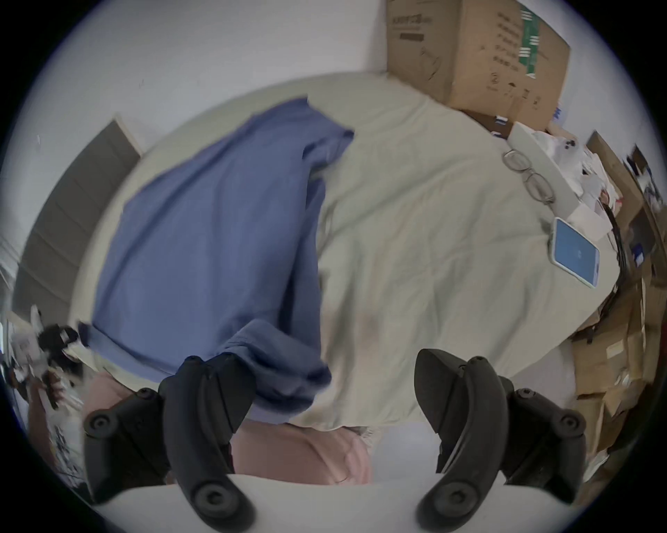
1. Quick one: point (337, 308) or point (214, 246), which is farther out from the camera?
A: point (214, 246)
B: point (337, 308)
A
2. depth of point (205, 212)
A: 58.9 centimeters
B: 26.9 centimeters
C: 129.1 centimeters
B
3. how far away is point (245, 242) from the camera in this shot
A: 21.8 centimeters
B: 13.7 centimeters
A
